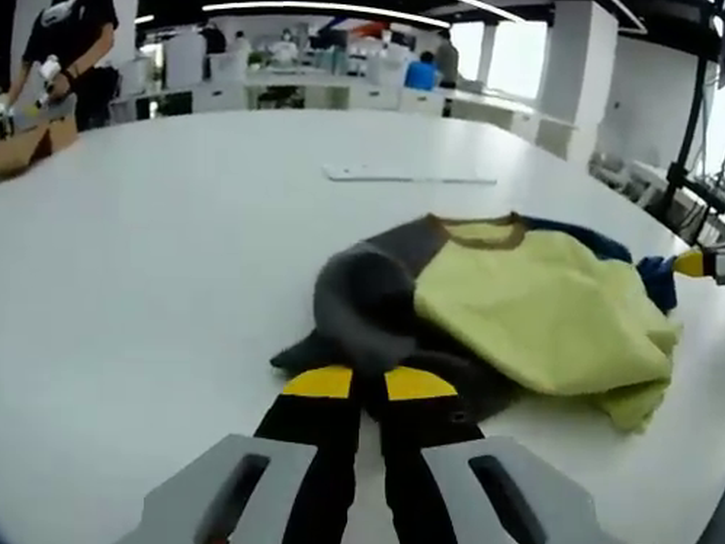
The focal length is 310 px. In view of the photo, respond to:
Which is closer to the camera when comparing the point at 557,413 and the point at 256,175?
the point at 557,413

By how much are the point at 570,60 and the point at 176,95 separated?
4353 millimetres

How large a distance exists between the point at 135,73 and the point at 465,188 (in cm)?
237.9

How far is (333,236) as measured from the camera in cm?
30.5

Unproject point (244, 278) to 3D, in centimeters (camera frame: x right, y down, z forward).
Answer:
(-9.7, 0.7, 24.2)

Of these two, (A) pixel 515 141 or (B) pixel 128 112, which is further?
(B) pixel 128 112

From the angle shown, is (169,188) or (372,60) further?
(372,60)

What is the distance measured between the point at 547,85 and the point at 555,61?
368 mm

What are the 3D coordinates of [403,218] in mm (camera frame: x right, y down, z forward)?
(47, -60, 347)

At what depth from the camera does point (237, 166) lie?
43.5 centimetres

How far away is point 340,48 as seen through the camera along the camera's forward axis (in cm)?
466.6

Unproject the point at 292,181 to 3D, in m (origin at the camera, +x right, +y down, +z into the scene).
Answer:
(-0.097, -0.124, 0.405)

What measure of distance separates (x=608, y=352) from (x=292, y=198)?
0.354 metres

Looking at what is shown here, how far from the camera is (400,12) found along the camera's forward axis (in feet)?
14.816

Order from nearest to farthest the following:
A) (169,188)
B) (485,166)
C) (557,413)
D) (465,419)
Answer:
(465,419) < (557,413) < (169,188) < (485,166)

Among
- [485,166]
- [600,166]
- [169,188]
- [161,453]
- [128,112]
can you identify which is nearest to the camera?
[161,453]

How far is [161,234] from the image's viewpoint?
0.901 feet

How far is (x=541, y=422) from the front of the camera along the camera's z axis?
0.155m

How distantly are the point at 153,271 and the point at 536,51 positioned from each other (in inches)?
216.10

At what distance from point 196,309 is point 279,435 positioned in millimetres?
170

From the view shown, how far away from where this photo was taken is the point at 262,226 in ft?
1.009

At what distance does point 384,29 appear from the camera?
4.585m

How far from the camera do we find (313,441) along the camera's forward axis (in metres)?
0.072
